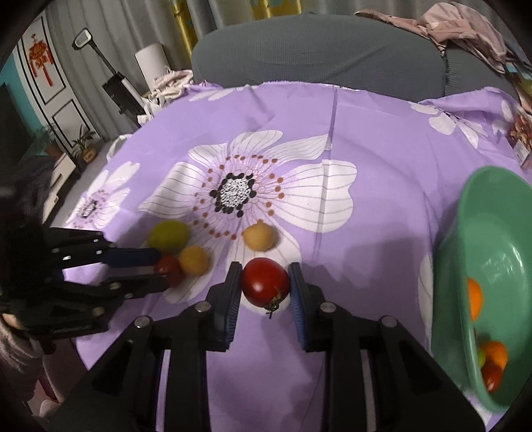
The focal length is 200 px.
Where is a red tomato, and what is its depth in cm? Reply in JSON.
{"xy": [265, 282], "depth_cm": 10.3}
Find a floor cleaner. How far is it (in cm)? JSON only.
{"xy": [116, 83], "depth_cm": 79.5}
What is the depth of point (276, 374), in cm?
11.4
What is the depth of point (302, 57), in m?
0.399
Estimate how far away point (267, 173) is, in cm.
20.7
